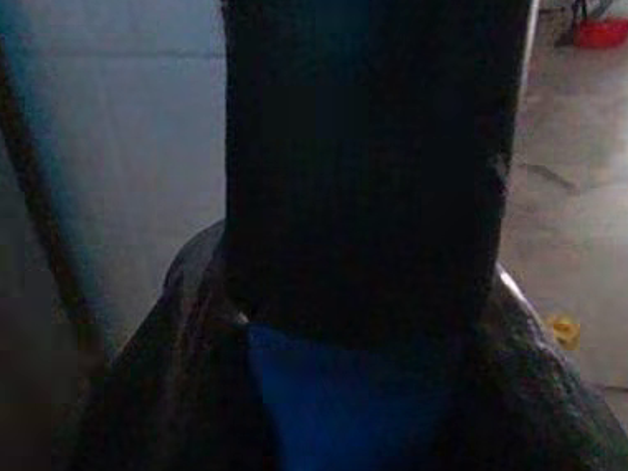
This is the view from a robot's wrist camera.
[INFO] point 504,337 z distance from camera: 6.7 cm
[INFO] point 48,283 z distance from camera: 85.6 cm
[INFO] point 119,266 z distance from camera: 92.0 cm
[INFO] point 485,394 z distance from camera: 6.4 cm
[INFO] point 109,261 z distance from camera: 92.2 cm
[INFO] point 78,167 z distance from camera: 85.6 cm
